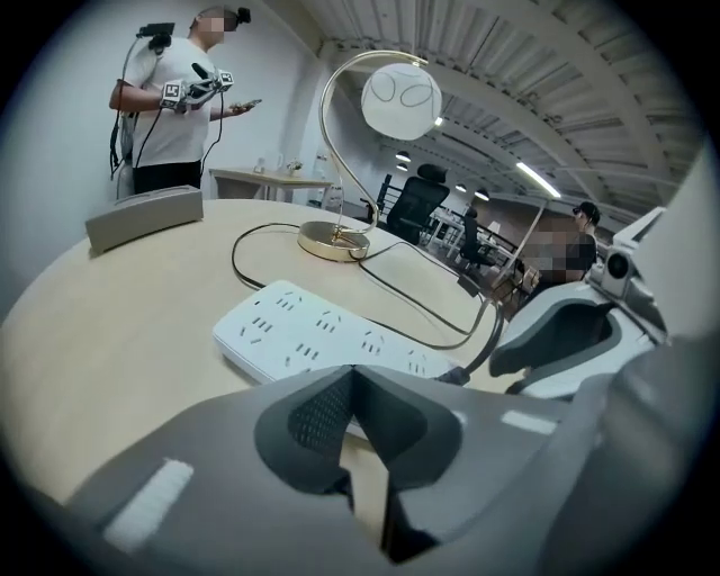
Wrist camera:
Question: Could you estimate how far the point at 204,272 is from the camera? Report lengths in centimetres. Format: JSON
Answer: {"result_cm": 17.1}

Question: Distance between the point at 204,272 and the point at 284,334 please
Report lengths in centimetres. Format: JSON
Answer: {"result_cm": 15.7}

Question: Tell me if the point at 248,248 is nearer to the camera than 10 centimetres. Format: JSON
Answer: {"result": false}

